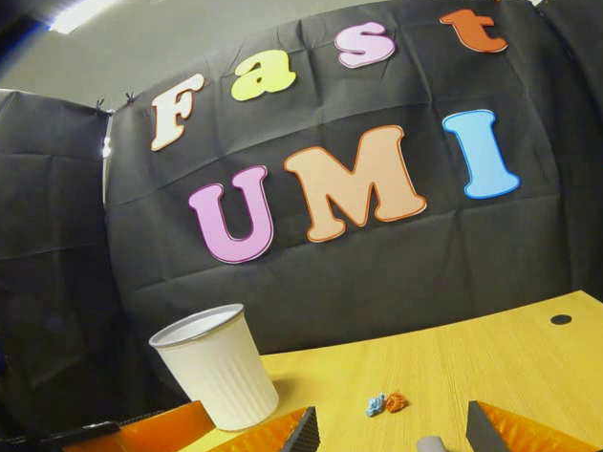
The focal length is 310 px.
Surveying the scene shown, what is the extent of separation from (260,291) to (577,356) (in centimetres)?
93.2

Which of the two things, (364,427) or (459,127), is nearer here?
(364,427)

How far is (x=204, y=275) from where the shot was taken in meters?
1.065

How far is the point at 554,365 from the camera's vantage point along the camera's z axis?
0.396m

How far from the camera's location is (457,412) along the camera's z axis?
398mm

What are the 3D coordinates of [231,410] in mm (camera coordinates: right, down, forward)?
(-188, 440, 556)

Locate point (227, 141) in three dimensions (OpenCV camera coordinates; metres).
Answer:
(-0.275, -0.341, 1.041)

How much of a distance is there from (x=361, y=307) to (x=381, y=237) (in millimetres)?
251

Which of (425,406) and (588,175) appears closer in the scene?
(425,406)

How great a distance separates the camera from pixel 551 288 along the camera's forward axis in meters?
0.693

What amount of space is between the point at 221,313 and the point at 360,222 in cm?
49.5

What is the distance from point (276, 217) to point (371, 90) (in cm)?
54.6

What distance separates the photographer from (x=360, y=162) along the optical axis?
886 mm

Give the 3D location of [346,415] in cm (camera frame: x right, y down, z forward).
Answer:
(6.8, 43.2, 50.9)

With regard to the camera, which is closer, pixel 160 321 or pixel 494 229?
pixel 494 229

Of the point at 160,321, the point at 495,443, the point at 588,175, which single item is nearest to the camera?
the point at 495,443

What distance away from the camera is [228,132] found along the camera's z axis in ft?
3.416

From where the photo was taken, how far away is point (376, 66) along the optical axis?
87.3 centimetres

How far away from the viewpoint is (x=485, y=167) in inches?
30.16

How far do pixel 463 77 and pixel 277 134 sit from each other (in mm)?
629

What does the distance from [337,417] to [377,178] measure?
72.0 cm

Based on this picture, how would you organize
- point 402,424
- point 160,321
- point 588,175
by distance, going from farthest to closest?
1. point 160,321
2. point 588,175
3. point 402,424

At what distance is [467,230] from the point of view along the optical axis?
2.565 feet
